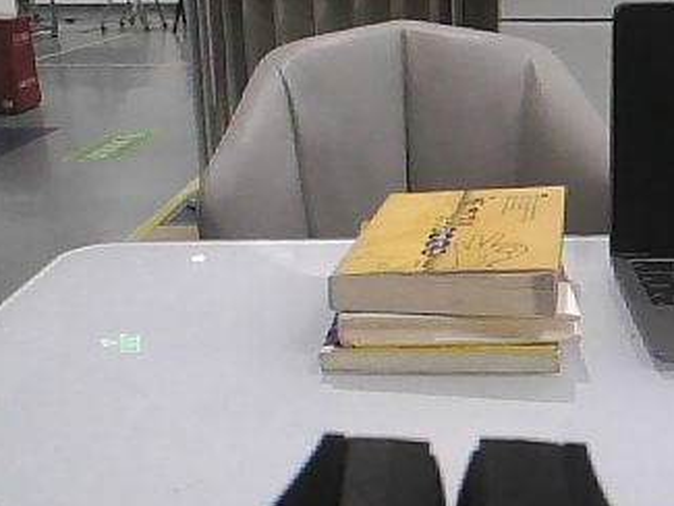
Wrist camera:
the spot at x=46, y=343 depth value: 74.5 cm
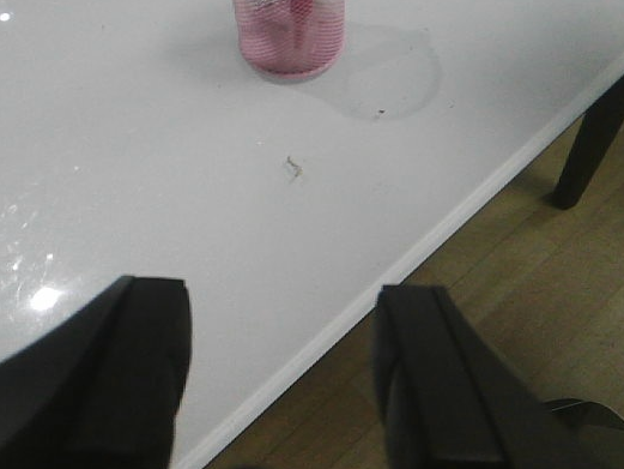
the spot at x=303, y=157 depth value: 38.9 cm
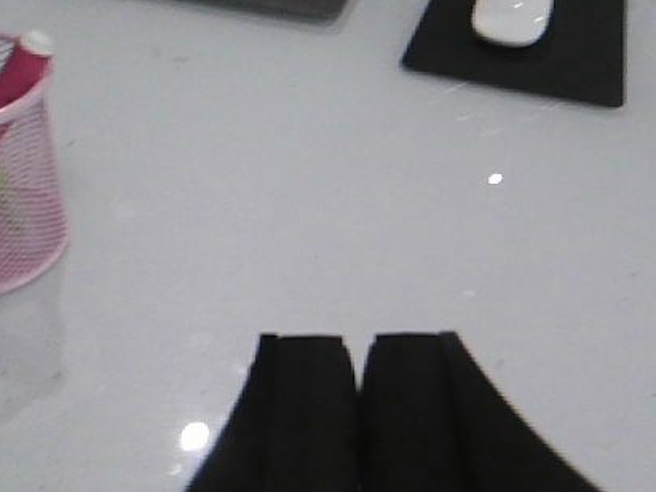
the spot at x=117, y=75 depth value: 54.9 cm
